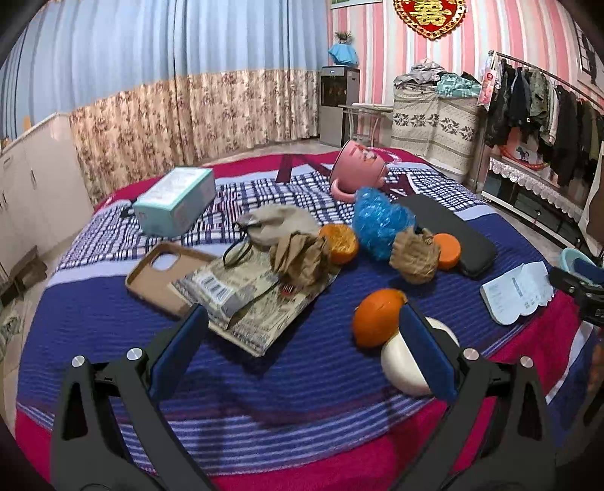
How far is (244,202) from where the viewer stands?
1.006 ft

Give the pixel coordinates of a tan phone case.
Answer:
[162,272]

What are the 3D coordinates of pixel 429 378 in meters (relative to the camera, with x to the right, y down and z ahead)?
(0.050, 0.054, 0.070)

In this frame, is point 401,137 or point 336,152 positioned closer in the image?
point 336,152

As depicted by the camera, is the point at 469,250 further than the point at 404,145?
No

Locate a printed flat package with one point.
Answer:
(245, 301)

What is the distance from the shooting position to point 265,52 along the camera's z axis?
6.247ft

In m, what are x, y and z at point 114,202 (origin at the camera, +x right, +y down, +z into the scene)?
(-0.351, -0.071, 0.327)

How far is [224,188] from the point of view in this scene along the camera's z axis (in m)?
0.347

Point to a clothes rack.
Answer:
(540, 108)

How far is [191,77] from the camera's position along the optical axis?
5.247ft

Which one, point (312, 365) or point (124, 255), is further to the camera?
point (124, 255)

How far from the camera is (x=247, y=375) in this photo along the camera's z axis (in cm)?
13.0

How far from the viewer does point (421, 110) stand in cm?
157.9

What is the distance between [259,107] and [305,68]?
0.792 m

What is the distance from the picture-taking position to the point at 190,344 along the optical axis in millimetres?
84

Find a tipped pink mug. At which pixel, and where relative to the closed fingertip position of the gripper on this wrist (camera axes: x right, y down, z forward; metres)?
(356,168), offset (0.076, -0.134, 0.175)

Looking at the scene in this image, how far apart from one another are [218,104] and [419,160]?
7.277ft

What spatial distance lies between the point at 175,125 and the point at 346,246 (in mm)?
2254

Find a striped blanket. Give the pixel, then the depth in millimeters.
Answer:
(302, 378), 135 millimeters

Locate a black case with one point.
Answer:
[453,229]

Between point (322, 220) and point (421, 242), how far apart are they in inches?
5.32

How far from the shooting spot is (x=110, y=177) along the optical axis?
1537mm
